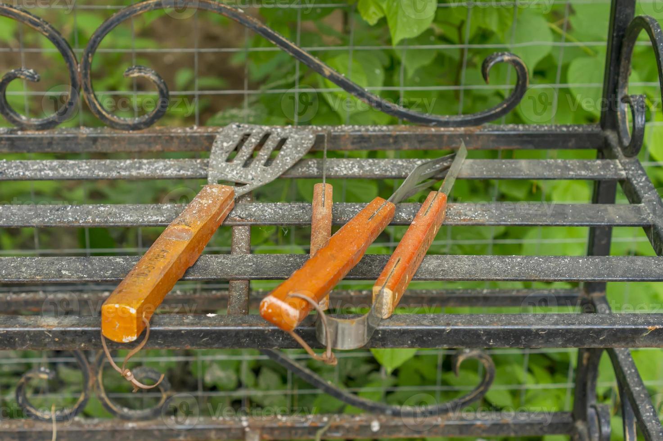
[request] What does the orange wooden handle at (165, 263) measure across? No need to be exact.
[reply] About 4 centimeters
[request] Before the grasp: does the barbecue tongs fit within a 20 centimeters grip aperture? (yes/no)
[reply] Yes
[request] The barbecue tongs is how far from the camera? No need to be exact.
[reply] About 105 centimeters
